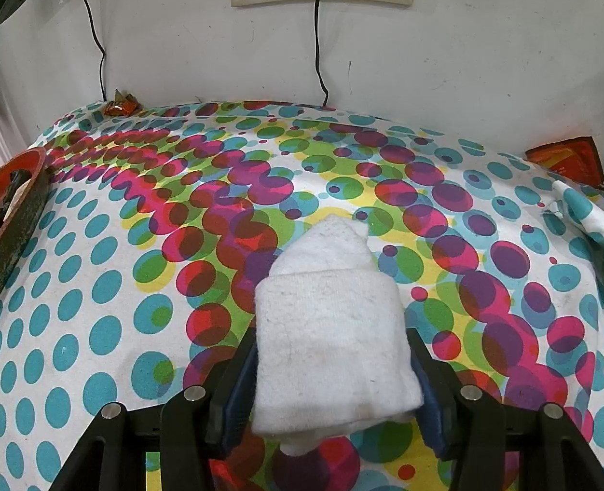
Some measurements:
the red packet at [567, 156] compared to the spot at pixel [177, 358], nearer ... The spot at pixel [177, 358].
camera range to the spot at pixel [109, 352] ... 12.6 cm.
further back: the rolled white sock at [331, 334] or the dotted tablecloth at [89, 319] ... The dotted tablecloth.
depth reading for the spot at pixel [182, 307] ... 14.2 cm.
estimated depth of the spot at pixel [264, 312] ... 9.1 cm.
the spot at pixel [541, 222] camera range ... 16.1 cm.
